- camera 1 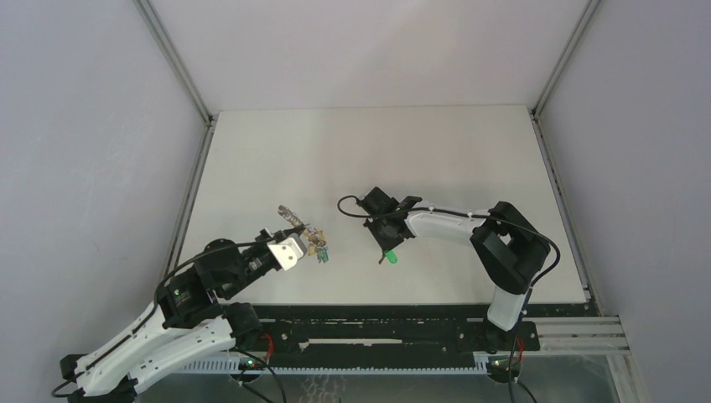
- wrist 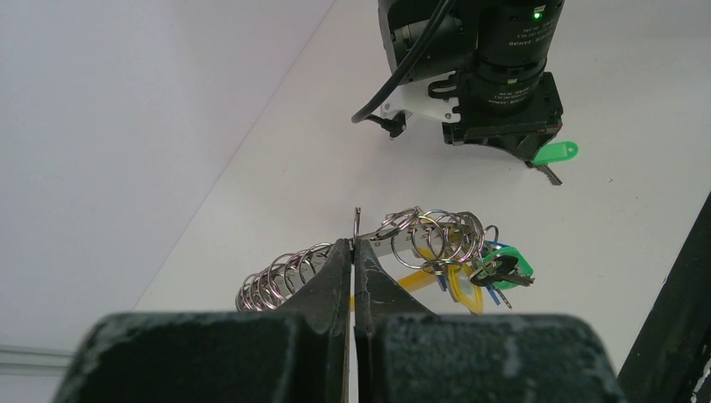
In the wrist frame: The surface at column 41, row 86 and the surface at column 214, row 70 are 0.26 m apart.
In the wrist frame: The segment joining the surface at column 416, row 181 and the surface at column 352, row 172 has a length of 0.11 m.
